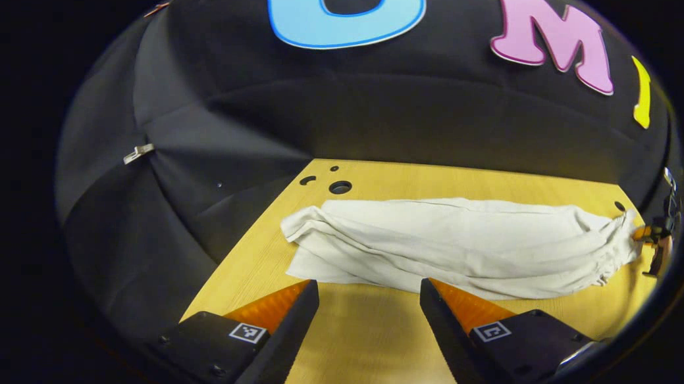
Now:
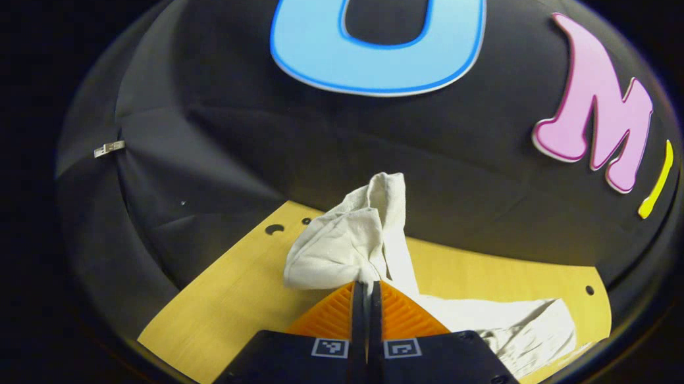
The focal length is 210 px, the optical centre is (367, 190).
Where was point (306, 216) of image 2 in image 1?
[334, 164]
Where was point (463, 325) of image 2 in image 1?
[497, 224]
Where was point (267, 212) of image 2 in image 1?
[298, 171]
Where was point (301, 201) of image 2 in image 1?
[326, 156]
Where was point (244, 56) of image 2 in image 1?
[252, 44]
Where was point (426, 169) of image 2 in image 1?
[423, 93]
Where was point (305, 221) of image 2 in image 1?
[334, 169]
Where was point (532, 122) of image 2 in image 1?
[487, 40]
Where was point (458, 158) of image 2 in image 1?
[442, 78]
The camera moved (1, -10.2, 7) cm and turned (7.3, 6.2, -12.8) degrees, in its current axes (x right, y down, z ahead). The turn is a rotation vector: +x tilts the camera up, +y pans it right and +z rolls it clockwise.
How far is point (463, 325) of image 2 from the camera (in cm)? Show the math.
In image 1: (497, 224)
Lens distortion: too large to triangulate
Depth ≈ 25.6 cm
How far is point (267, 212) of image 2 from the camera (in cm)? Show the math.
In image 1: (298, 171)
Lens distortion: too large to triangulate
Depth ≈ 51.7 cm
